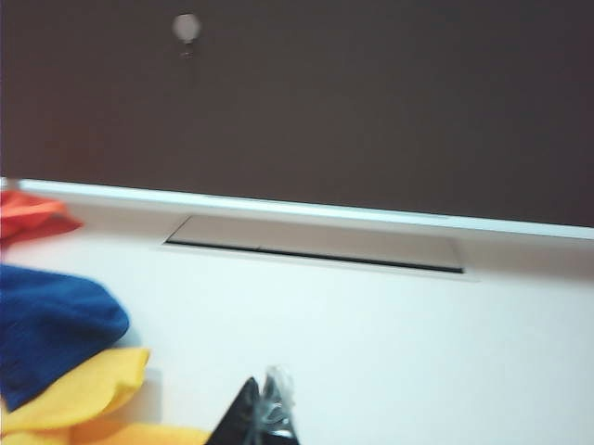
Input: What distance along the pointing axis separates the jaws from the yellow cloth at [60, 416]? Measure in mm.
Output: 89
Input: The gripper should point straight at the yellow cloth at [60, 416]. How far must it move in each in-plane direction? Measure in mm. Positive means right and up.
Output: (-137, -149)
